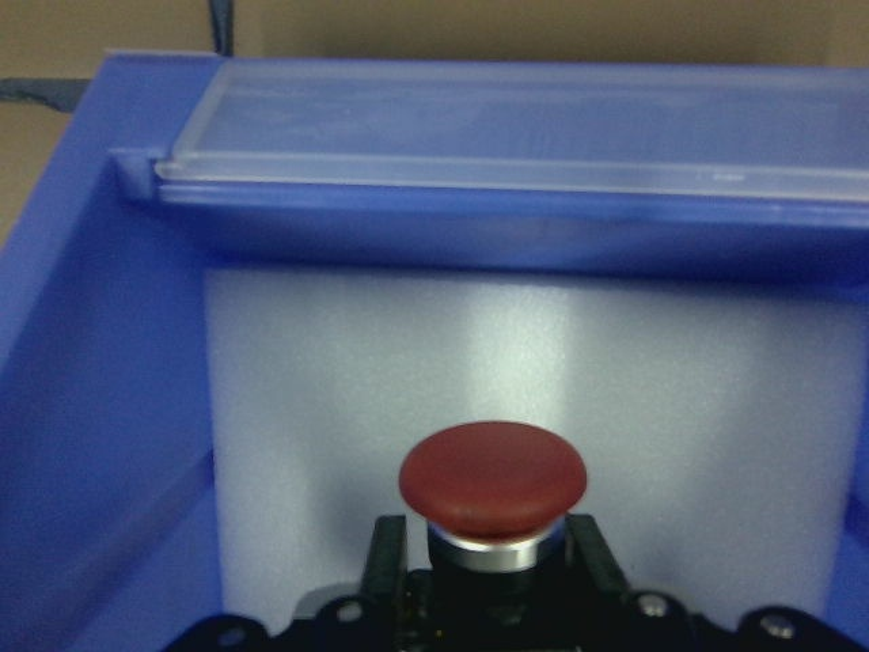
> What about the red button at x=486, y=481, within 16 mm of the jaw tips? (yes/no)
no
